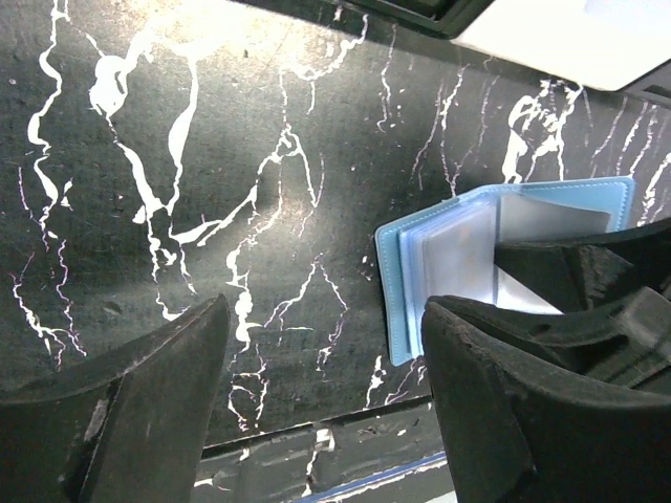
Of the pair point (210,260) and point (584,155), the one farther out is point (584,155).
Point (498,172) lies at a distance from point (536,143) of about 3.3 cm.
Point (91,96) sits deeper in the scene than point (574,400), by 8.7 cm.
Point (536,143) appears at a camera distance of 25.7 cm.
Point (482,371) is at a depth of 8.9 cm.
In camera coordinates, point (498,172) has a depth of 25.2 cm.
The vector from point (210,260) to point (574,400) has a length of 15.9 cm.
